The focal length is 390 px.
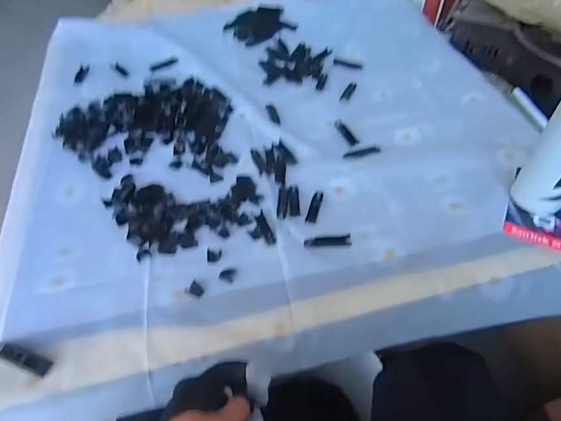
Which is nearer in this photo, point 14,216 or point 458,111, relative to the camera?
point 14,216

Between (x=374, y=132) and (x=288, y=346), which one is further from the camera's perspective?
(x=374, y=132)

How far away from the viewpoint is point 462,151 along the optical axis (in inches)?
25.42

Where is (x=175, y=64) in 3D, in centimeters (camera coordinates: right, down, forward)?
(-22.8, -31.6, 86.9)

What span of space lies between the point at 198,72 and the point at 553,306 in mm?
761

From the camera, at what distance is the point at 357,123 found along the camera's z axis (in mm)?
698

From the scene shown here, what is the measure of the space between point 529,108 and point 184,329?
874mm

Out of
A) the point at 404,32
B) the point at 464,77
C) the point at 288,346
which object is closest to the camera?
the point at 288,346

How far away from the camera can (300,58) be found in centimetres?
85.4

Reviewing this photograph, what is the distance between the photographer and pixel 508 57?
2.951 ft

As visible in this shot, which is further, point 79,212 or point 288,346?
point 79,212

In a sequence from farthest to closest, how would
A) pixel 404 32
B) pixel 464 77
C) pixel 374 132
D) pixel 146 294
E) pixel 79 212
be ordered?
pixel 404 32 → pixel 464 77 → pixel 374 132 → pixel 79 212 → pixel 146 294

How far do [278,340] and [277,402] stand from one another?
17.61 inches

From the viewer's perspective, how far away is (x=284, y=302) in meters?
0.486

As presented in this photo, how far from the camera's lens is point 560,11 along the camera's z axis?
2.369 ft

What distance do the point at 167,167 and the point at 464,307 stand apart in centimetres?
50.1

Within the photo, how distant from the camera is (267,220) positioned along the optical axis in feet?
1.875

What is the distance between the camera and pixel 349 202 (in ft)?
1.916

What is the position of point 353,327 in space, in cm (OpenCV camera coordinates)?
(9.3, 14.9, 47.6)

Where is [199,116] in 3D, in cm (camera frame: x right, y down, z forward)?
(-14.9, -17.2, 73.3)

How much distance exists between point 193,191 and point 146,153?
5.45 inches

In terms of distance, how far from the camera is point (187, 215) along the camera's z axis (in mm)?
583

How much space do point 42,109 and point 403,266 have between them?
0.741 metres
